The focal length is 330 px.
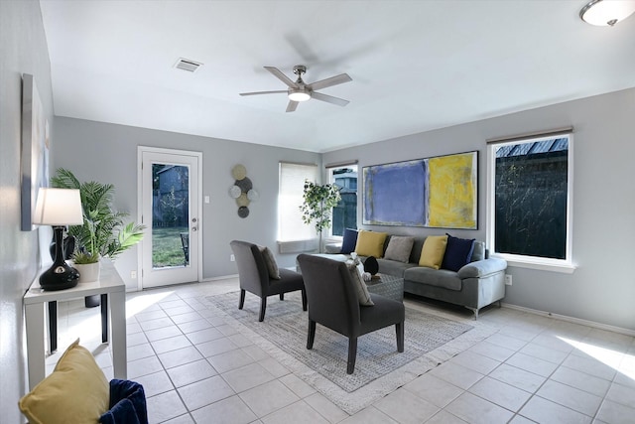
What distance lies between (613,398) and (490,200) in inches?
101

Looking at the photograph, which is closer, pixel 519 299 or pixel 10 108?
pixel 10 108

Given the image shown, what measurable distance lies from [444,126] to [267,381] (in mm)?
4146

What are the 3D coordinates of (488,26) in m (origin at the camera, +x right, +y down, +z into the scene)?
(1.37, -1.49, 2.61)

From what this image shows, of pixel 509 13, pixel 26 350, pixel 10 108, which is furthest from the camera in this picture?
pixel 509 13

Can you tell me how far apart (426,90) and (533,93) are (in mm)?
1158

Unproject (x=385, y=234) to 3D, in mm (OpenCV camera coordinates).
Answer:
(1120, 376, 5359)

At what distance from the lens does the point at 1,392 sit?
1.08m

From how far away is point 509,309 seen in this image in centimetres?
409

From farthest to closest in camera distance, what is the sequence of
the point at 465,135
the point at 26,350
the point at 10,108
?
the point at 465,135, the point at 26,350, the point at 10,108

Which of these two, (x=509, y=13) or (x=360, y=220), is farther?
(x=360, y=220)

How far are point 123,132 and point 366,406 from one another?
476 centimetres

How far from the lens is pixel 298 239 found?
21.8 feet

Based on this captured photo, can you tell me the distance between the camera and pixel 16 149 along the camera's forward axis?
1423mm

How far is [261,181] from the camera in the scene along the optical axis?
611 cm

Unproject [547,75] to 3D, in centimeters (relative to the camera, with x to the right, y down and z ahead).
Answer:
(234, -139, 332)

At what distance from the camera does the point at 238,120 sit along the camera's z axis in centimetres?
526

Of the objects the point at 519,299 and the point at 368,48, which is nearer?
the point at 368,48

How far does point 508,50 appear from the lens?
2961 mm

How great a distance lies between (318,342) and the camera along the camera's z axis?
10.2 ft

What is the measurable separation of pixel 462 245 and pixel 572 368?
1810 mm

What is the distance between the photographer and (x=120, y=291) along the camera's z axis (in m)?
2.04

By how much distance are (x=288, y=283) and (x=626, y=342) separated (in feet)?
11.1
